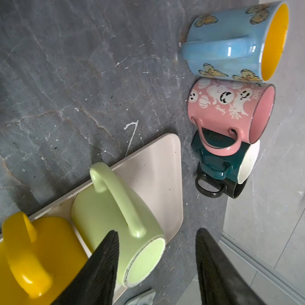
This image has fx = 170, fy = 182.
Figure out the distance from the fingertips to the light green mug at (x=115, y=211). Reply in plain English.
9.8 centimetres, roughly.
